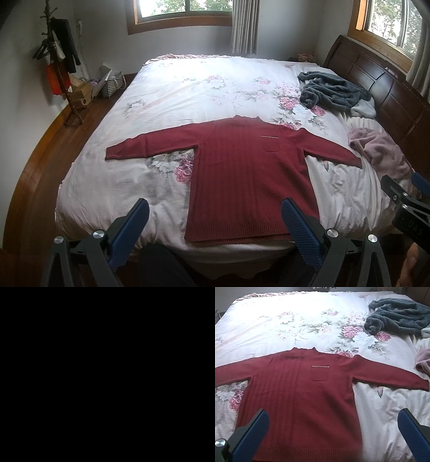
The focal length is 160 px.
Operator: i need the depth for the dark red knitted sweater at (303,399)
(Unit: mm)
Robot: Approx. 607 millimeters
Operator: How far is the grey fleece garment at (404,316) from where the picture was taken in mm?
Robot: Approx. 947 millimeters
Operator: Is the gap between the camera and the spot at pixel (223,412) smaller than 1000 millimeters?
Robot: Yep
